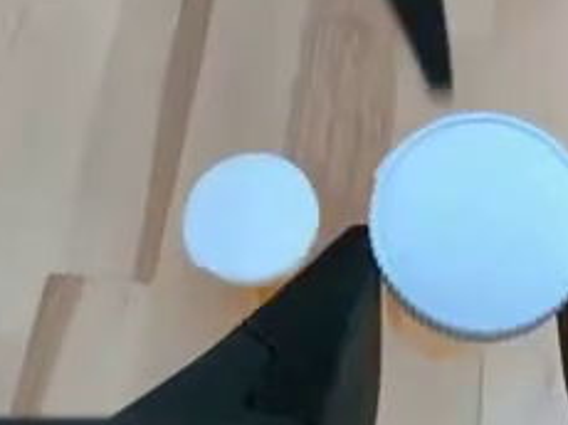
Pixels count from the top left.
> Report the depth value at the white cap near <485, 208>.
Somewhere near 3.6in.
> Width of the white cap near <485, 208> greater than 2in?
no
